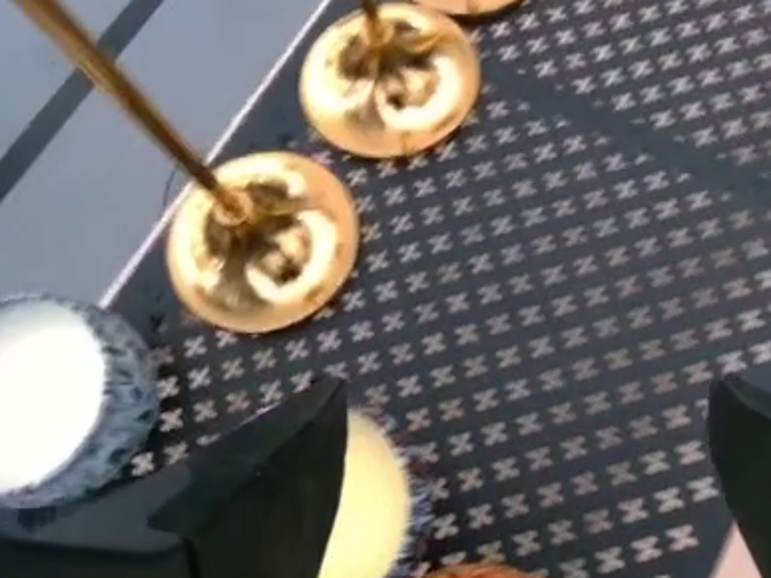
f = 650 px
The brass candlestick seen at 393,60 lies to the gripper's left.
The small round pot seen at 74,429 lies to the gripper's left.
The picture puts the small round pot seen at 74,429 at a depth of eighteen centimetres.
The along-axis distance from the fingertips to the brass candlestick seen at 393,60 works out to fifteen centimetres.
